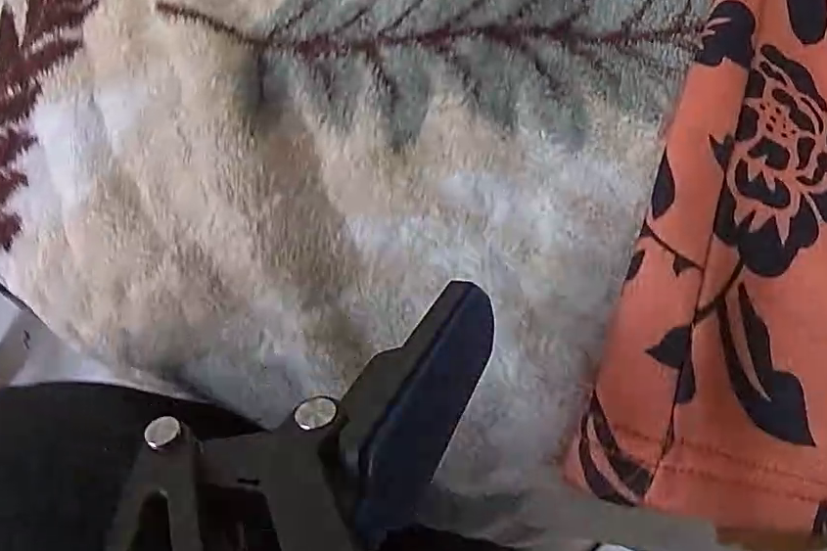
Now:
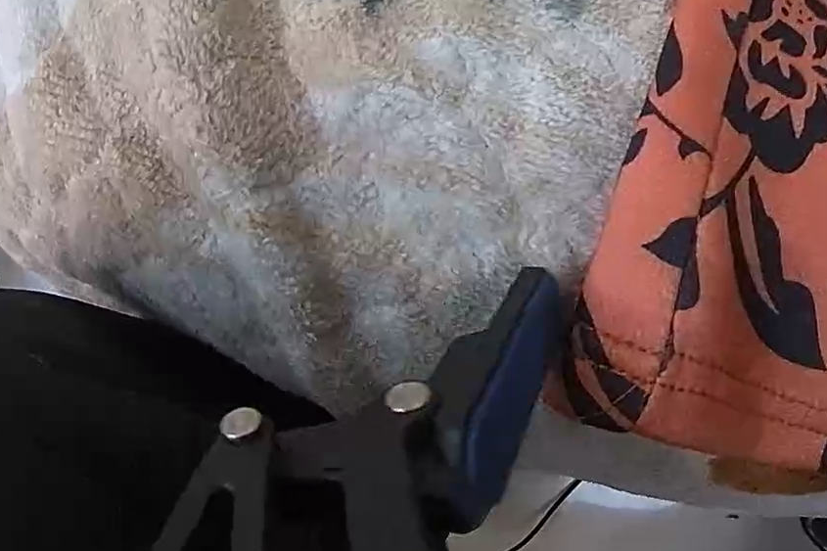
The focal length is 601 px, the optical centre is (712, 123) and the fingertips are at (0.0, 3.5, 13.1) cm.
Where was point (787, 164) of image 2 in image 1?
[773, 269]
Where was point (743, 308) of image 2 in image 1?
[737, 398]
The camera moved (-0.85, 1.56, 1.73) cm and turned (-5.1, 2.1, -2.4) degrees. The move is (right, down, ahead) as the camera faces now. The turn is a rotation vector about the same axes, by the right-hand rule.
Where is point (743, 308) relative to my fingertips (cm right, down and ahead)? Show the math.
Match in image 1: (737, 398)
Lens distortion: noticeable, but triangulation still works here
Corrected for the turn = (737, 398) rotated by (5.1, -2.1, 2.4) degrees = (704, 336)
Shift in x = 704 - 743 = -39 px
Pixels from centre = 704 - 712 = -8 px
Depth = (focal length * move right - pixels from centre * move ahead) / shift = (601 * (-0.85) - (-8) * 1.73) / (-39) = (-510.85 - (-13.84)) / (-39) = -497.01 / (-39) = 12.7 cm
Right of the camera = (x - centre x) * depth / focal length = (743 - 712) * 12.7 / 601 = 0.7 cm
Down from the camera = (y - centre y) * depth / focal length = (308 - 123) * 12.7 / 601 = 3.9 cm
From the fingertips = (right, down, depth) - fingertips = (0.7, 3.9, 12.7) - (0.0, 3.5, 13.1) = (0.7, 0.4, -0.4) cm
Is that point where the fingertips would close? yes
